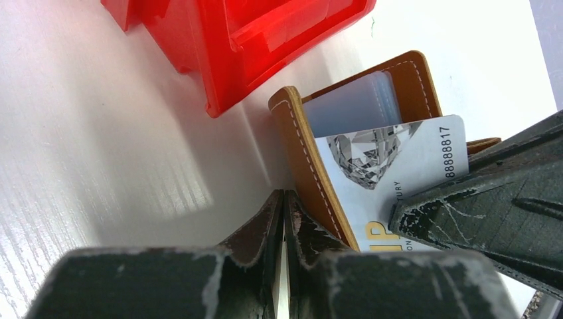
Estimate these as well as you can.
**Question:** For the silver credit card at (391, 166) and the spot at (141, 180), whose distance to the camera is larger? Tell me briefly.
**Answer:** The spot at (141, 180).

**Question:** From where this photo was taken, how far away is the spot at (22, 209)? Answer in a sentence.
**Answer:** It's roughly 9.9cm from the lens.

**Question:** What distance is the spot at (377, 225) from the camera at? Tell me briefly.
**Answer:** Estimated at 10.5cm.

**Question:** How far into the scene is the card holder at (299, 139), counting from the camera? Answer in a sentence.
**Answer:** It's about 10.0cm away.

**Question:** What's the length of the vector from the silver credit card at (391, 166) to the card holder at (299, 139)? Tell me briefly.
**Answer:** Best guess: 3.2cm.

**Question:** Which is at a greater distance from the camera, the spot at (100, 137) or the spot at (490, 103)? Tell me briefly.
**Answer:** Probably the spot at (490, 103).

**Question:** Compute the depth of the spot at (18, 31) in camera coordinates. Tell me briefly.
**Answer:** 10.4cm or so.

